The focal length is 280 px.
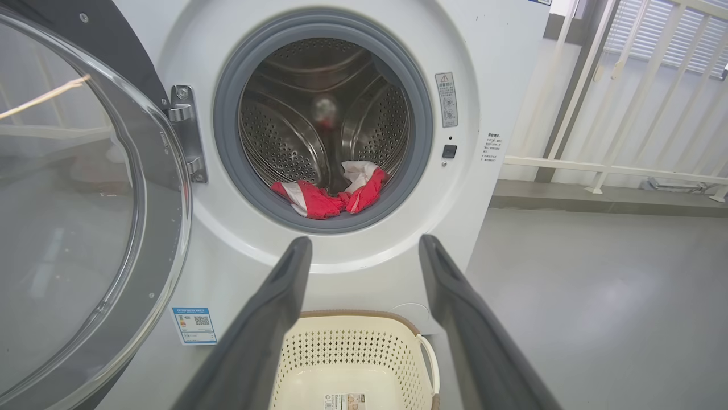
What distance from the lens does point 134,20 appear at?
0.314m

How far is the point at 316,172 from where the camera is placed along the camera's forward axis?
83.1 centimetres

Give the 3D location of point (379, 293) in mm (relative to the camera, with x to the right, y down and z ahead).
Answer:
(30, 157, 583)

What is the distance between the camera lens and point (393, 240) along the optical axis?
543 millimetres

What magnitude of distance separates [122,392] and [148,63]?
0.604m

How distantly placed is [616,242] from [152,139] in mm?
1704

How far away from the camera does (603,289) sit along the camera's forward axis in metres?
0.938

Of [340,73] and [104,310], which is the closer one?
[104,310]

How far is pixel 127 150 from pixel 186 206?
0.265 feet

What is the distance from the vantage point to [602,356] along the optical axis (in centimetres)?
69.2

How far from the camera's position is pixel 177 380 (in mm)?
543

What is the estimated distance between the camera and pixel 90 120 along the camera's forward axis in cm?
24.7

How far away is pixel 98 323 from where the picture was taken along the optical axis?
0.896ft

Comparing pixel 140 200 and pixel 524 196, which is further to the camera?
pixel 524 196

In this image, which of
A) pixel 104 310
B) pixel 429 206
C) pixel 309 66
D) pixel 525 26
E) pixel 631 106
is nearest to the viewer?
pixel 104 310

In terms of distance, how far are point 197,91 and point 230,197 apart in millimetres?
165

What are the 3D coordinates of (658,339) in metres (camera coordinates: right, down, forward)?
(0.848, 0.346, 0.751)

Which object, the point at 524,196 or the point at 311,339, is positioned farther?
the point at 524,196

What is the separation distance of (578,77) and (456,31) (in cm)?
141.4

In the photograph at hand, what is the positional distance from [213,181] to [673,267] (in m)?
1.697

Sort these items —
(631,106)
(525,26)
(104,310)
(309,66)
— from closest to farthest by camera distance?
(104,310), (525,26), (309,66), (631,106)

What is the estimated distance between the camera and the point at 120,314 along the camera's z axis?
0.285 m

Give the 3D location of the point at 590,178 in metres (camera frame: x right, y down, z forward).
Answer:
(1.371, -0.251, 1.642)
